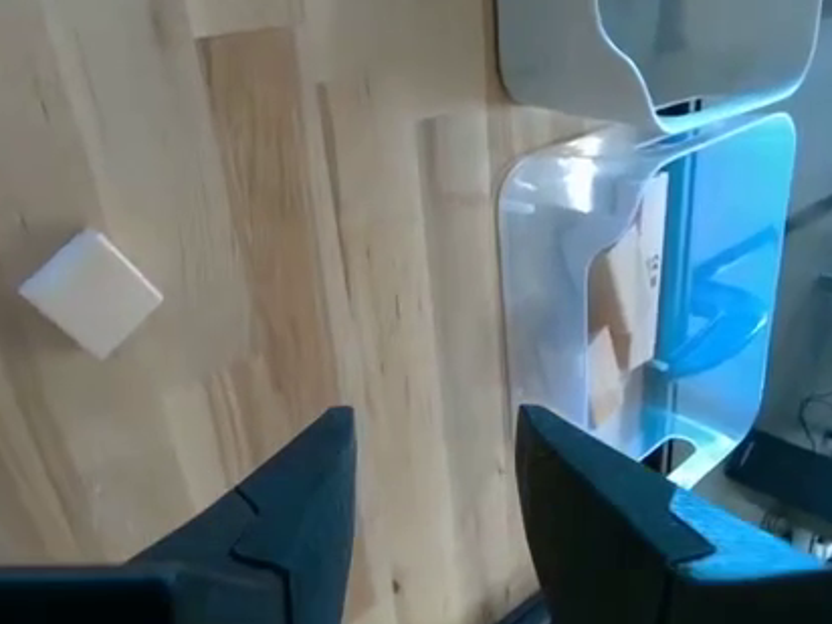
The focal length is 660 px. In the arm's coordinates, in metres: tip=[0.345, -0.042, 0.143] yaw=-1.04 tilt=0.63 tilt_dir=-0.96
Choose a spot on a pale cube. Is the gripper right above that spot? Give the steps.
Pale cube: at (91, 291)
Spot straight below the gripper: (151, 262)
Gap right in the picture ≈ -0.023 m
Gap up in the picture ≈ -0.004 m
Picture right, in the arm's axes = (cos(yaw), sin(yaw)) = (cos(-1.04), sin(-1.04)) = (0.506, -0.862)
Picture up, in the arm's axes = (-sin(yaw), cos(yaw)) = (0.862, 0.506)
Move = gap right × picture right + gap up × picture up = -0.023 × (0.506, -0.862) + (-0.004) × (0.862, 0.506) = (-0.015, 0.018) m
Target = tip + move = (0.345, -0.042) + (-0.015, 0.018) = (0.330, -0.024) m
Distance to move = √((-0.015)² + 0.018²) = 0.023 m
Lined up (within 0.02 m)? 0.023 ≥ 0.02, so no
